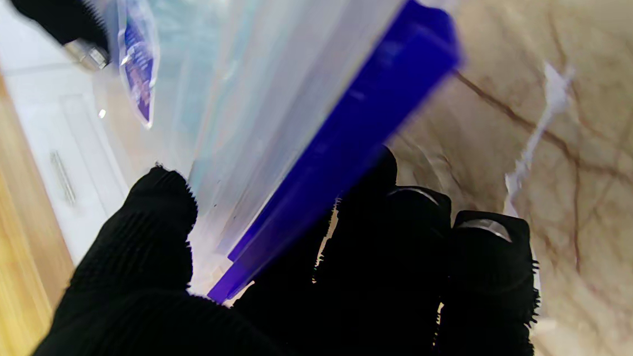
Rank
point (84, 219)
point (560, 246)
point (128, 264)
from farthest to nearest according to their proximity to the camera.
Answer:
1. point (84, 219)
2. point (560, 246)
3. point (128, 264)

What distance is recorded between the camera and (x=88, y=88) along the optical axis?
0.442 metres

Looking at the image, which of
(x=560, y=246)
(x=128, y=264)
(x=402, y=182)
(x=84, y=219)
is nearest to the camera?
(x=128, y=264)

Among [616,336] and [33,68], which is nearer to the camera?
[616,336]

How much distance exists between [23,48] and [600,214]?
2.056 feet

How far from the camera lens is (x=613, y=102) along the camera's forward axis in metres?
0.078

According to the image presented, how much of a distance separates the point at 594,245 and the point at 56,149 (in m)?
0.527

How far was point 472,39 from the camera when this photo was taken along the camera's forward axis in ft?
0.323

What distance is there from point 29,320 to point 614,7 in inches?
18.98

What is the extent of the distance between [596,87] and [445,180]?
5.1cm

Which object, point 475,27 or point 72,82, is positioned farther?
point 72,82

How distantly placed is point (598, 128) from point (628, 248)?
3.5 cm

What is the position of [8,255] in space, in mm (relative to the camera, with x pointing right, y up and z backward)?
(-337, -85, -325)

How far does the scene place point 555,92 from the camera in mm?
86

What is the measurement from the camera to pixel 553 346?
0.340 feet

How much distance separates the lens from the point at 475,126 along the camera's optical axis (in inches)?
4.12

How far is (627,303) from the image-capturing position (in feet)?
0.283

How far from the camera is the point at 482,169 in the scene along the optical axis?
10.6 cm

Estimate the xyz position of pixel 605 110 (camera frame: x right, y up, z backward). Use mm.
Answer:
(76, 18, -80)

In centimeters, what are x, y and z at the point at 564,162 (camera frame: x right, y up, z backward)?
(7.3, 0.5, -8.9)

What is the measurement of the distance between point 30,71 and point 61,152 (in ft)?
0.427

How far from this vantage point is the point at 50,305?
326mm
